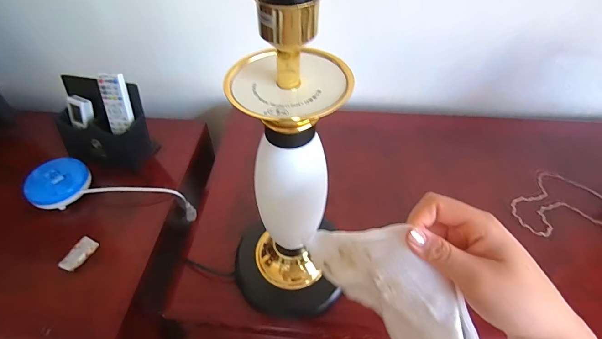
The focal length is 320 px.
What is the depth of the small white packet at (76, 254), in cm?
53.5
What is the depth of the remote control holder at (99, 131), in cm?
64.4
